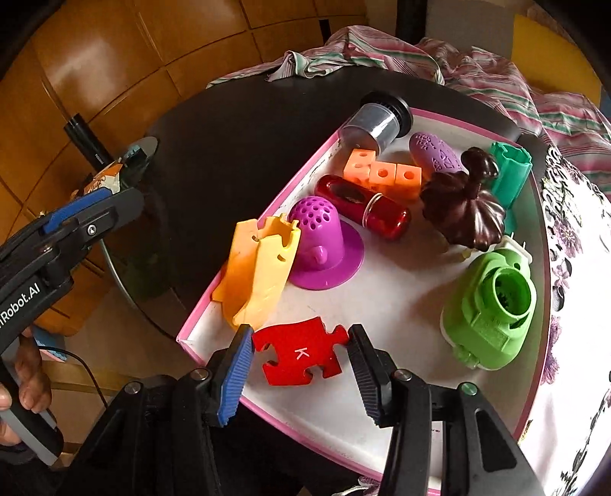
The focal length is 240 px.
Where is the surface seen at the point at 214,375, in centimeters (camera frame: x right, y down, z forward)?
(-3.2, 4.1, 7.7)

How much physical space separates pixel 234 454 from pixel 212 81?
3.481ft

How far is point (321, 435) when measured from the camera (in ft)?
0.337

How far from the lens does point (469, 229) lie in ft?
0.355

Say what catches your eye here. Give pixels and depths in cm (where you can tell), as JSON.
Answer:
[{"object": "purple holed cup", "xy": [324, 245], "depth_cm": 13.0}, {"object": "floral cloth", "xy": [572, 236]}, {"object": "pink-rimmed tray", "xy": [381, 305], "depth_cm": 13.3}, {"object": "grey cylinder", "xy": [374, 121], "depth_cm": 16.6}, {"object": "green toy", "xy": [492, 305], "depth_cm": 7.9}, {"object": "red capsule", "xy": [363, 205], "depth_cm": 14.3}]

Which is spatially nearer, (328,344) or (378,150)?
(328,344)

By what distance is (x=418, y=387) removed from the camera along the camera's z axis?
0.067m

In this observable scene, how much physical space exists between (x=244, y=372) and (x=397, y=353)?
0.082 metres

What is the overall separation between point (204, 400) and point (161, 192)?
306 millimetres

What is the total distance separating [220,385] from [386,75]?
570mm

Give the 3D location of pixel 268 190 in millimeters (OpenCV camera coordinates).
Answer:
(-31, -74, 218)

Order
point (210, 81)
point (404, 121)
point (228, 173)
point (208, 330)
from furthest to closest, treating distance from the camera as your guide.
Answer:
point (210, 81) → point (228, 173) → point (404, 121) → point (208, 330)

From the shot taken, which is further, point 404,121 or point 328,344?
point 404,121

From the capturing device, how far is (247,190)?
0.226m

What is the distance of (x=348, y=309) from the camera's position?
0.137 m

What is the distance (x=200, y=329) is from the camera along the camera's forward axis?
12.7 centimetres

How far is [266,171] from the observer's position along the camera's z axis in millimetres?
236

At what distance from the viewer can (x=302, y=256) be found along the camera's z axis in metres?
0.135
